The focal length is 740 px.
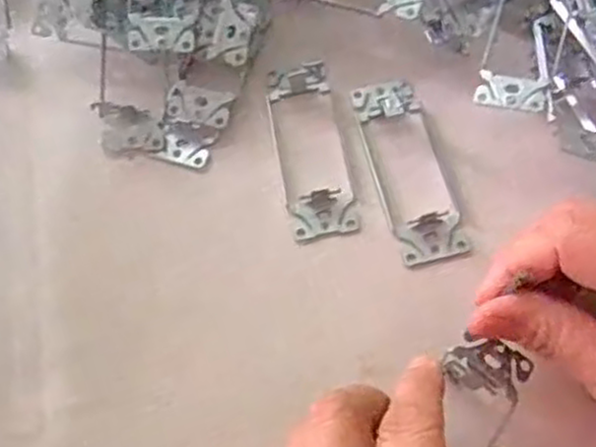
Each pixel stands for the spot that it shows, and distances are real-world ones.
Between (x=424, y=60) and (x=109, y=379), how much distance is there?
233 mm

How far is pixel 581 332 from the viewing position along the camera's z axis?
28.2 cm

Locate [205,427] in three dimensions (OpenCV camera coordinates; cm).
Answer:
(-4.2, 9.2, 33.7)

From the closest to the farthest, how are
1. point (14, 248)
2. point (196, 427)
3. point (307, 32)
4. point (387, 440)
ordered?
point (387, 440)
point (196, 427)
point (14, 248)
point (307, 32)

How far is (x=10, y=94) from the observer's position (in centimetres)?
41.7

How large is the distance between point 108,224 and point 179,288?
2.07 inches

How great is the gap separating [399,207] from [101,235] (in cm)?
15.2

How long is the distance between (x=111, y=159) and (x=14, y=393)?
0.13 meters

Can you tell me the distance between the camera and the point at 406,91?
397 mm

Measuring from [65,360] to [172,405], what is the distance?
0.180 feet

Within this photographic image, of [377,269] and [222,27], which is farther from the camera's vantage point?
[222,27]

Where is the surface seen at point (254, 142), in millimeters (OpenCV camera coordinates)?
(-23, -43, 391)

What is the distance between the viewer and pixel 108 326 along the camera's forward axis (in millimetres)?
359

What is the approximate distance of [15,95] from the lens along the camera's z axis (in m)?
0.42

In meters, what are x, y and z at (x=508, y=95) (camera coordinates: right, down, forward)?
(0.102, -0.062, 0.354)

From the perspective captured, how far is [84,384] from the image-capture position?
0.34 meters

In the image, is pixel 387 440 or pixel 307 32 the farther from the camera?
pixel 307 32

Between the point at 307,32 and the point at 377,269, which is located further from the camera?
the point at 307,32

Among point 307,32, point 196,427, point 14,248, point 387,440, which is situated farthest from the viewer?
point 307,32

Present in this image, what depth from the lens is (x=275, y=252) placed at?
36.8 cm

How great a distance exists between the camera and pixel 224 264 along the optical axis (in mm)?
370

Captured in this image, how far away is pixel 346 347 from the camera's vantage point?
0.34 m

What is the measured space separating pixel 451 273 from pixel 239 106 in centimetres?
14.3
